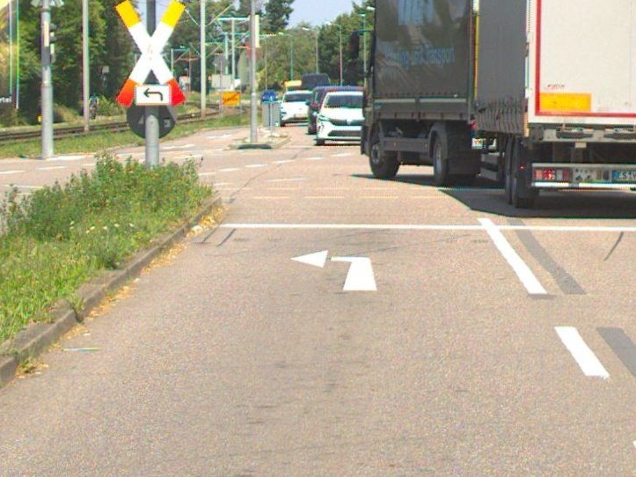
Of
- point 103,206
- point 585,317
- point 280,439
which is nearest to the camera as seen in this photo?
point 280,439

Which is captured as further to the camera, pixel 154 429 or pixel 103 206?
pixel 103 206

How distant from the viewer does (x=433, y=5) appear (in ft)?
150

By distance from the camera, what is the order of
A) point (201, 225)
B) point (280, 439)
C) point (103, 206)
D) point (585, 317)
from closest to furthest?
1. point (280, 439)
2. point (585, 317)
3. point (103, 206)
4. point (201, 225)

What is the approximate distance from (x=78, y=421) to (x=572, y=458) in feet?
7.99

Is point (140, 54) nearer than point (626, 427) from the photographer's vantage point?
No

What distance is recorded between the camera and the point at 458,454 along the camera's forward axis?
1241 cm

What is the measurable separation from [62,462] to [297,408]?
2174 millimetres

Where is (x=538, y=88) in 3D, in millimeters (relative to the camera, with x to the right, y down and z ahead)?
(2517, -1698, 34301)

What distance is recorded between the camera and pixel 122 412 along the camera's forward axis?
45.7ft

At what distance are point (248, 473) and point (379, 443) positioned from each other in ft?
3.69

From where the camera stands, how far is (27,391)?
587 inches

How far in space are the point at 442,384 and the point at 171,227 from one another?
11.2 m

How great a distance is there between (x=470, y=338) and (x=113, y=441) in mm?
5375

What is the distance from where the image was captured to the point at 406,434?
1320cm

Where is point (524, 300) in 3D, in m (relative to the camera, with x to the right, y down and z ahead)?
(1.43, 0.43, 20.89)

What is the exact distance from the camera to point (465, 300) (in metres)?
20.9

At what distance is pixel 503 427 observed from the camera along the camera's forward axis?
1350 cm

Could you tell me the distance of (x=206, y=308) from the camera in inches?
777

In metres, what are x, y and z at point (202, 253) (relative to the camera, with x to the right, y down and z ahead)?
(-0.98, 0.13, 25.79)

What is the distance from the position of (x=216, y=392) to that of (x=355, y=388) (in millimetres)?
719

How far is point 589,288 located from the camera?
72.4 feet

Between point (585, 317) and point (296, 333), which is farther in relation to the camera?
point (585, 317)
